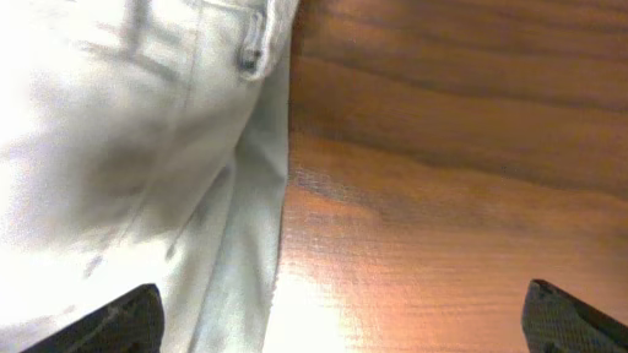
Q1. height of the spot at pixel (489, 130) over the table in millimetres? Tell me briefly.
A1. Its height is 0 mm.

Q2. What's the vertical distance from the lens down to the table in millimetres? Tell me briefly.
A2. It's 140 mm up.

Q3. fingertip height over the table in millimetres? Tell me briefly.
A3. I'd estimate 49 mm.

